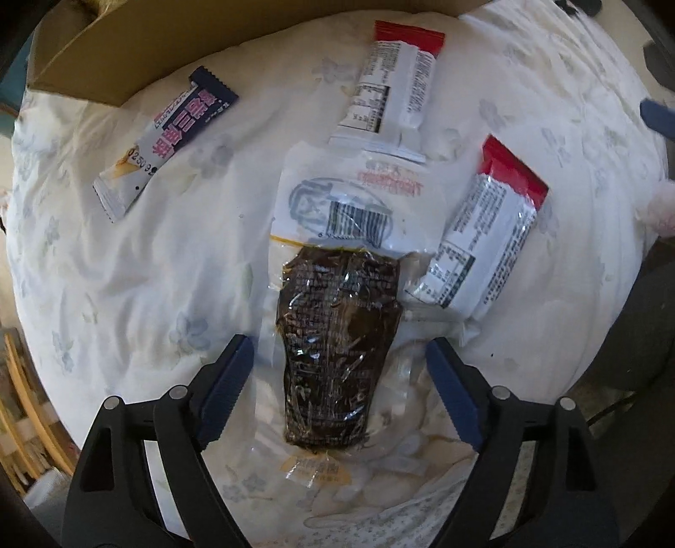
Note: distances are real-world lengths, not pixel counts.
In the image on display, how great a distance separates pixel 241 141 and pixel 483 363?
0.159 meters

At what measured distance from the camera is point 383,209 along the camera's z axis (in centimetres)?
9.9

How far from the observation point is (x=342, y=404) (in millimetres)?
88

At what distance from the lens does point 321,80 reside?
0.110 meters

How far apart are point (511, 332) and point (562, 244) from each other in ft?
0.220

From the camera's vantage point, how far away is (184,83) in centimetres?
10.4

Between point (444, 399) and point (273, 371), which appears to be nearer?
point (444, 399)

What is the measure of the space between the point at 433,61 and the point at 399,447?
0.687 feet

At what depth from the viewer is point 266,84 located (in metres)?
0.108

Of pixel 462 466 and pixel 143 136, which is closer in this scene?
pixel 143 136

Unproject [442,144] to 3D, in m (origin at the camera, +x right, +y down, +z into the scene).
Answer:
(0.052, -0.063, 0.112)

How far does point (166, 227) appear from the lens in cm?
10.2

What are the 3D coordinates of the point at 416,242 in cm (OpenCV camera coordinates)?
(3.0, -1.1, 9.9)

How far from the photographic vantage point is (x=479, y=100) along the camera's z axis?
4.51 inches

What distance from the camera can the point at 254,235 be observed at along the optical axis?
106mm

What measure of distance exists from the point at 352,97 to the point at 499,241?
0.309ft

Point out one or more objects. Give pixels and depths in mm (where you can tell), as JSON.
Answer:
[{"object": "purple bar", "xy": [165, 141], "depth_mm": 97}, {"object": "clear white wrapper", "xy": [350, 198]}, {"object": "red-ended bar", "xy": [390, 84], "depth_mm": 100}, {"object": "dark pouch", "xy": [338, 350], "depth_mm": 86}, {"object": "bed", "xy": [139, 261], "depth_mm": 100}]
